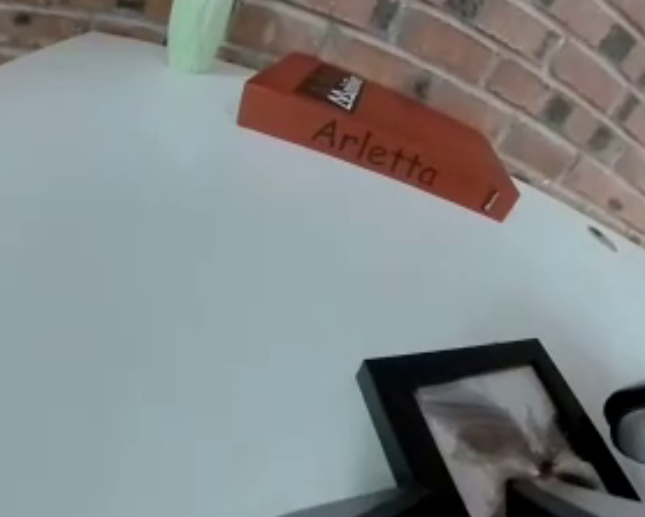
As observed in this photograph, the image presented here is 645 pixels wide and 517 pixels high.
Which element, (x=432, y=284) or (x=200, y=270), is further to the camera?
(x=432, y=284)

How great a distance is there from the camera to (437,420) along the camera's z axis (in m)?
0.129

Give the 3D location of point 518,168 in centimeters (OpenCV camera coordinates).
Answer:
(26.5, -13.7, 43.8)

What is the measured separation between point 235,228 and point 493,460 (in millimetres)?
176

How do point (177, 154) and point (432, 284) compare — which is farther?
point (177, 154)

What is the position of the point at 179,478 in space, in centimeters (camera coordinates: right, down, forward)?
(-5.3, 7.0, 11.0)

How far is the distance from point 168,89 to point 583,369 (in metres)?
0.414

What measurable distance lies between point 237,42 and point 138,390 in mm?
407

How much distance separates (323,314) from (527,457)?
119mm

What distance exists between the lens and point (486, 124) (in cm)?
41.2

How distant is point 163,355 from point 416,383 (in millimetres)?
103

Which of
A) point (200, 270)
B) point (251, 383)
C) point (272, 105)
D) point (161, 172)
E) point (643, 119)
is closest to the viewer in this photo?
point (251, 383)

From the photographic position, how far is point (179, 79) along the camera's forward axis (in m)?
0.340

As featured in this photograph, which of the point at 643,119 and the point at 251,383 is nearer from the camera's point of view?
the point at 251,383

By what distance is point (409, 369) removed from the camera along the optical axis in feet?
0.473

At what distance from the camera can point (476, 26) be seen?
13.56 inches

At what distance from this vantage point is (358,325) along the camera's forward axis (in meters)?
0.175

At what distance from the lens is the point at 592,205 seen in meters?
0.442

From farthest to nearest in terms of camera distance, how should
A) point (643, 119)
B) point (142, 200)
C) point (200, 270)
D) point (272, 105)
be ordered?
point (643, 119) > point (272, 105) > point (142, 200) > point (200, 270)

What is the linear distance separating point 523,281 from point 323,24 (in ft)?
1.162

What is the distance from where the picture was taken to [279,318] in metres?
0.168

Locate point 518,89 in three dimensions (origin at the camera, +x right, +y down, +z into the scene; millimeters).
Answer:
(226, -223, 374)

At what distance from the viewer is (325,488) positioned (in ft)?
0.376
